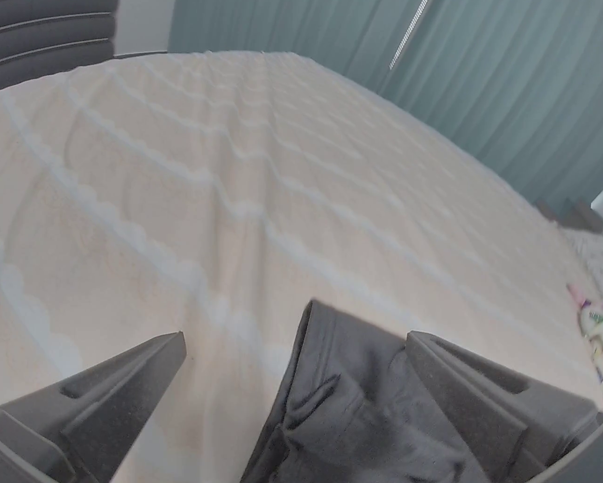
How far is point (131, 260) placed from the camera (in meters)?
0.13

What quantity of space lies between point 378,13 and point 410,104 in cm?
55.5

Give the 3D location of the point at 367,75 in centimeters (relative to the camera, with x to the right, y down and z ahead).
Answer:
(39.8, -96.1, 120.1)

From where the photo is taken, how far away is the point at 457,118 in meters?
1.15

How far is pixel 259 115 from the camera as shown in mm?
316

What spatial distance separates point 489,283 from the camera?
0.909 ft

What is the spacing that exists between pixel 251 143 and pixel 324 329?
0.21m

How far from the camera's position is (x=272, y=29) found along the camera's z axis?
3.970 ft

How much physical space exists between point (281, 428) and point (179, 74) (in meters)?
0.48

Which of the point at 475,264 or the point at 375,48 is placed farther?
the point at 375,48

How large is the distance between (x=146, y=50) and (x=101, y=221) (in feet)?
7.37

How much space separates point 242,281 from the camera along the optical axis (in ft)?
0.48

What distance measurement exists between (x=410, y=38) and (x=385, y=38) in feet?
0.47

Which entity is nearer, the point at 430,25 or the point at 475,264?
the point at 475,264

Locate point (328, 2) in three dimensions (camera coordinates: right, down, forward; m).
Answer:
(0.172, -1.366, 1.003)

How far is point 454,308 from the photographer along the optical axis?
0.716 feet

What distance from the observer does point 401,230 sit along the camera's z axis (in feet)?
0.87

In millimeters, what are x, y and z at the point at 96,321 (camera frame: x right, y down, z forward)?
(-105, 44, 100)

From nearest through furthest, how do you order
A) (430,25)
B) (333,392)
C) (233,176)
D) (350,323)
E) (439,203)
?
(333,392)
(350,323)
(233,176)
(439,203)
(430,25)

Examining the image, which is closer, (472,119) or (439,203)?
(439,203)

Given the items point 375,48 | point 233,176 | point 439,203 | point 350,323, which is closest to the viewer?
point 350,323

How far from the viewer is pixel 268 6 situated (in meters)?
1.12

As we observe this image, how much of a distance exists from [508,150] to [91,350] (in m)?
1.81
